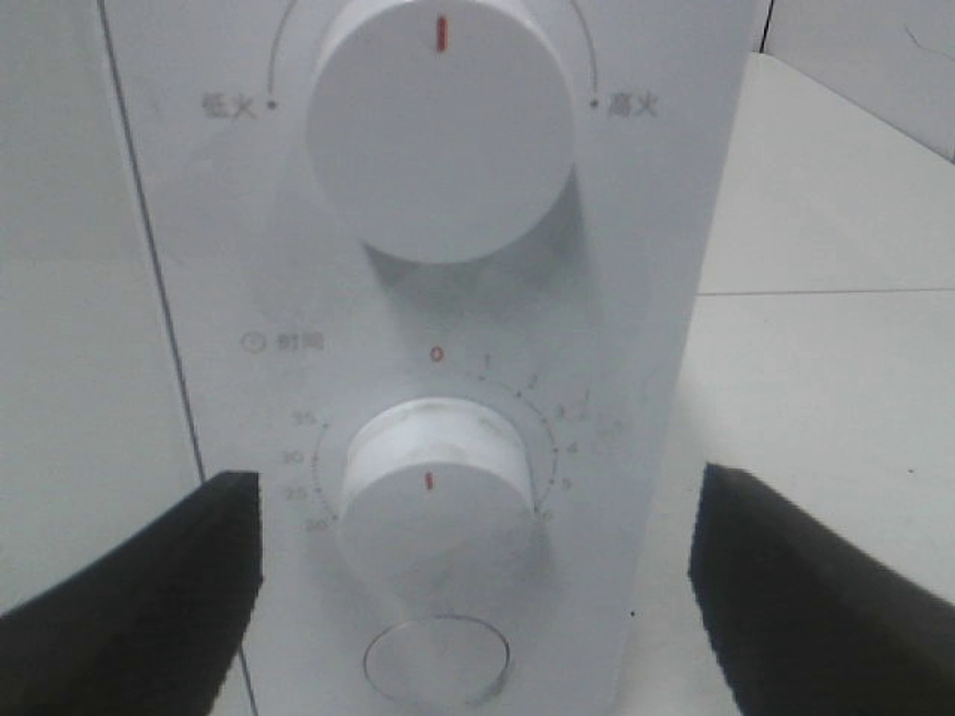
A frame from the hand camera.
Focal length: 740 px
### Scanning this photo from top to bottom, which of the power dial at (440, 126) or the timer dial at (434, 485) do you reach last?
The timer dial

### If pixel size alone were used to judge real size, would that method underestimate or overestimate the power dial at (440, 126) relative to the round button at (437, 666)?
Overestimate

